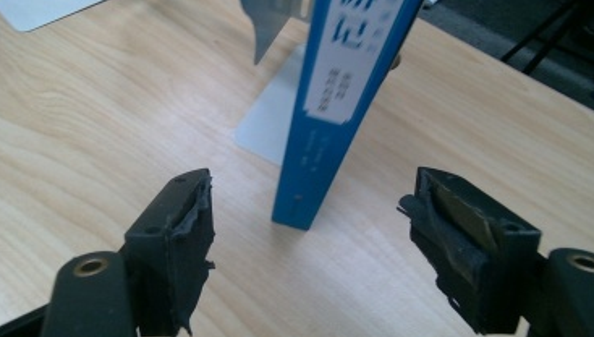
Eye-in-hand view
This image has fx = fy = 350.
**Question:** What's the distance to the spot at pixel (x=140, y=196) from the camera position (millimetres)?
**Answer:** about 241 millimetres

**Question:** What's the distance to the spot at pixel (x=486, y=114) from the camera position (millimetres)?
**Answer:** about 332 millimetres

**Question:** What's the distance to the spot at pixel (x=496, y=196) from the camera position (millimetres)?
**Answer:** about 288 millimetres

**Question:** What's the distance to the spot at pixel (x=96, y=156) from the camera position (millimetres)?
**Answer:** about 251 millimetres

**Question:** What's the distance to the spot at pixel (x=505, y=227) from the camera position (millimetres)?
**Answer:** about 69 millimetres

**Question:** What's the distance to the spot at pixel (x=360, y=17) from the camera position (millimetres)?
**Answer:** about 104 millimetres

